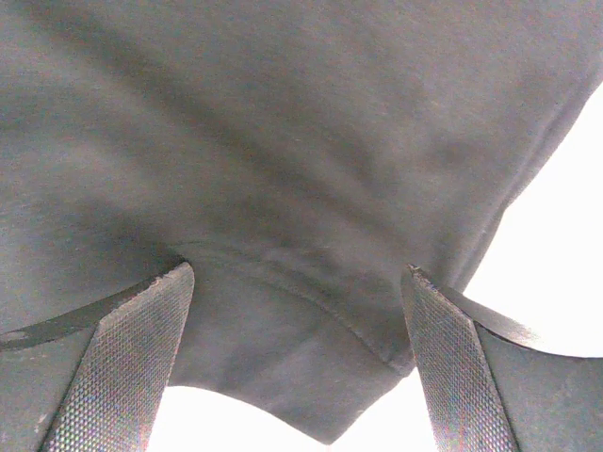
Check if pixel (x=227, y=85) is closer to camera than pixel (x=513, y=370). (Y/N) N
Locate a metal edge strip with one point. no metal edge strip in view
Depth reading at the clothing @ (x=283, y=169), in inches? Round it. approx. 6 in
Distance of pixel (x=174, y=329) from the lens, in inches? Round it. approx. 5 in
